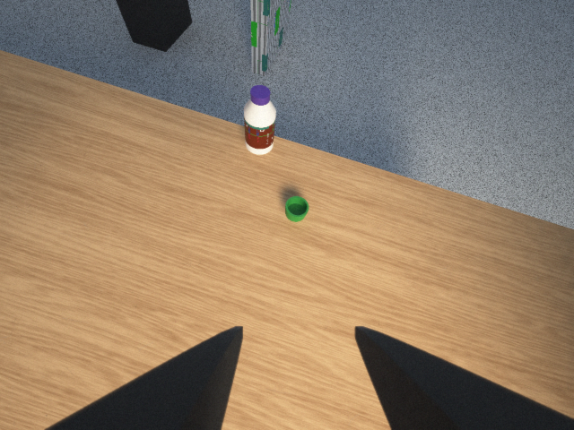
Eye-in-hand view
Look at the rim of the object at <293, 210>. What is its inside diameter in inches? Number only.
1.3
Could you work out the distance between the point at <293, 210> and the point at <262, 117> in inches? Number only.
6.1
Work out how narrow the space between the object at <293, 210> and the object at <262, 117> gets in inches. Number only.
4.5
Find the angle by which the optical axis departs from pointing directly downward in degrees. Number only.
27
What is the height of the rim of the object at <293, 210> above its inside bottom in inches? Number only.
0.7
